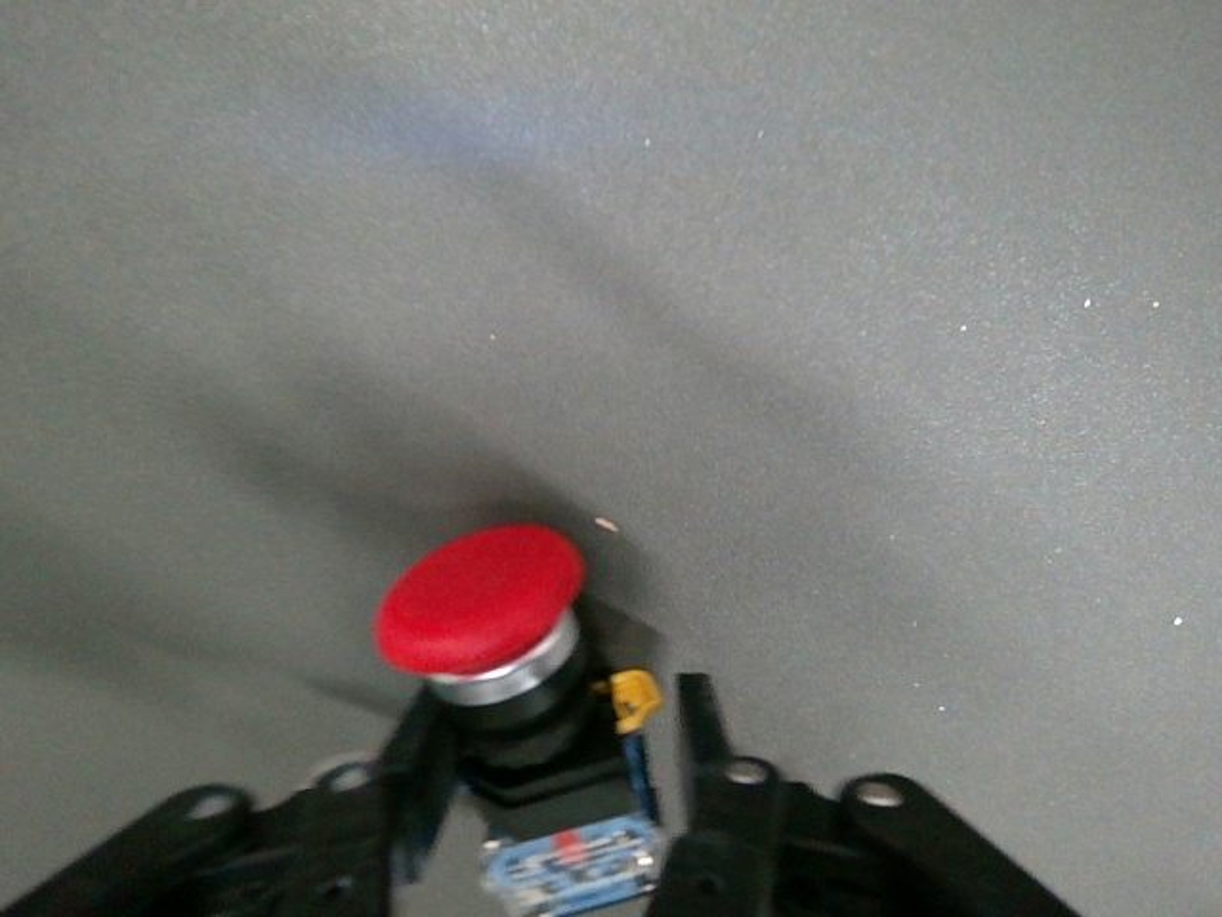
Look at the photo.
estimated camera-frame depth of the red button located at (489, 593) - 12.9 cm
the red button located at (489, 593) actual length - 3.9 cm
